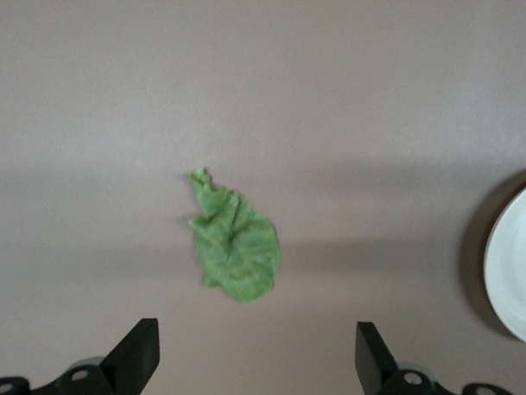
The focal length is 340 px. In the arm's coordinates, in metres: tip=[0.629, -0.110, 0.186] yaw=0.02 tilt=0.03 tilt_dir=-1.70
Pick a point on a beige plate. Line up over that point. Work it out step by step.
Beige plate: pixel (523, 264)
Going straight down, the gripper lands at: (270, 250)
Error right in the image ≈ 0.261 m
Error up in the image ≈ -0.019 m
Image right, in the arm's axes = (cos(yaw), sin(yaw)) = (cos(0.02), sin(0.02)) = (1.000, 0.020)
Image up, in the arm's axes = (-sin(yaw), cos(yaw)) = (-0.020, 1.000)
Move = error right · image right + error up · image up = 0.261 · (1.000, 0.020) + (-0.019) · (-0.020, 1.000) = (0.261, -0.014) m
Goal = tip + move = (0.629, -0.110) + (0.261, -0.014) = (0.890, -0.124) m
Length of the move = √(0.261² + (-0.014)²) = 0.261 m
Already lined up (within 0.02 m)? 0.261 ≥ 0.02, so no
